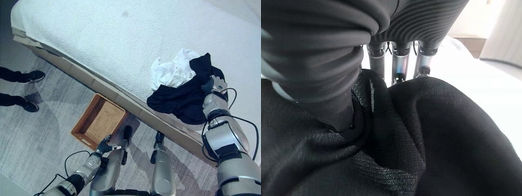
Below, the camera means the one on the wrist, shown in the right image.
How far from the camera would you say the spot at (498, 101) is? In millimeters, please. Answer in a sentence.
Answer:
The camera is separated from the spot at (498, 101) by 251 mm.
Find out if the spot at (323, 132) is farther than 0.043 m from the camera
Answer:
yes
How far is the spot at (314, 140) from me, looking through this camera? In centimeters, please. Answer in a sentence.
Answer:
The camera sees the spot at (314, 140) at a depth of 6.9 cm.
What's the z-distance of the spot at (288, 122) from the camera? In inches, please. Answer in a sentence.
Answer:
The spot at (288, 122) has a depth from the camera of 2.9 in.
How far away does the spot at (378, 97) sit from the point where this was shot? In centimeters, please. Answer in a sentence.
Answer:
The spot at (378, 97) lies at roughly 8.2 cm from the camera.
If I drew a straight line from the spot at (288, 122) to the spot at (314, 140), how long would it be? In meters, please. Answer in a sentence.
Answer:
The actual distance between the spot at (288, 122) and the spot at (314, 140) is close to 0.021 m.
